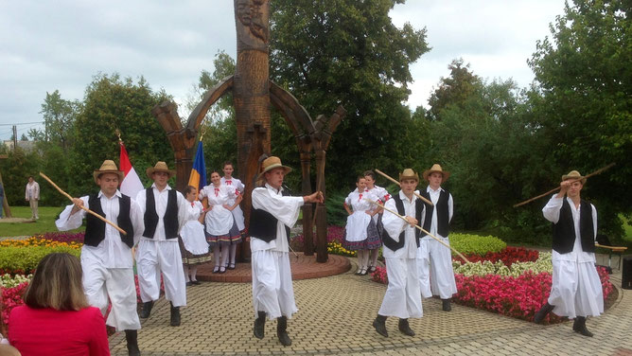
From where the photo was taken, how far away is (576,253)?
267 inches

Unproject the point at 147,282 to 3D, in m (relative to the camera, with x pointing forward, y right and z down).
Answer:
(7.07, -2.12, 1.31)

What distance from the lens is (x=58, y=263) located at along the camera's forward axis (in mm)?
3014

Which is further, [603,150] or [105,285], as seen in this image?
[603,150]

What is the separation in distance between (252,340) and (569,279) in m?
3.79

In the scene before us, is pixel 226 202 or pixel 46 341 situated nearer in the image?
pixel 46 341

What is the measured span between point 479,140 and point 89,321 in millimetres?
18911

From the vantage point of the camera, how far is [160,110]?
973 centimetres

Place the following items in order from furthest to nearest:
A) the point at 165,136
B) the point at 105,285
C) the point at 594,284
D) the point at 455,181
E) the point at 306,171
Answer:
the point at 165,136, the point at 455,181, the point at 306,171, the point at 594,284, the point at 105,285

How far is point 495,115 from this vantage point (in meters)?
22.0

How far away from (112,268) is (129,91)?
2510 centimetres

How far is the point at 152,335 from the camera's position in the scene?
6.47 meters

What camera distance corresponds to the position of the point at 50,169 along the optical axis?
4212cm

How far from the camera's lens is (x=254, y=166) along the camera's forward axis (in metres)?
11.1

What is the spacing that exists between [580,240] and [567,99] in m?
10.2

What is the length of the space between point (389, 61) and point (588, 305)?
17005mm

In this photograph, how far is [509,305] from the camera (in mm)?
7598

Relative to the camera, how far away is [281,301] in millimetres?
6234

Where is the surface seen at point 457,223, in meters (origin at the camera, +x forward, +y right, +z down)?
(26.36, 6.62, 2.15)

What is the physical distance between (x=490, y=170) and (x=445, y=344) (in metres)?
15.3

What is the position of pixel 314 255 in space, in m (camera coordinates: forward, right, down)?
(12.73, -0.03, 1.74)

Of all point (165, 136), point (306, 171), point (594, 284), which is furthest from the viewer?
point (165, 136)

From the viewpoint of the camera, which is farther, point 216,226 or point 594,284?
point 216,226
